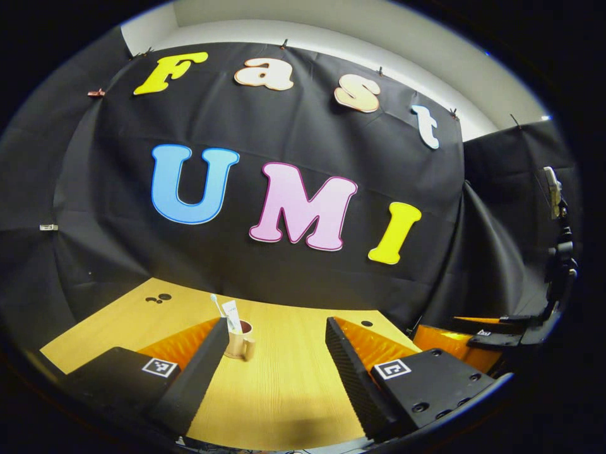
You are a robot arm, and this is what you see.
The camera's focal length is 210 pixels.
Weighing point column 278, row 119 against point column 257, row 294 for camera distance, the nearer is point column 278, row 119.
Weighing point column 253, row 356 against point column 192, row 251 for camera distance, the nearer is point column 253, row 356.
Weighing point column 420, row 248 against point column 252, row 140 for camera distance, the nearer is point column 252, row 140.
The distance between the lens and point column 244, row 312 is 682 millimeters.
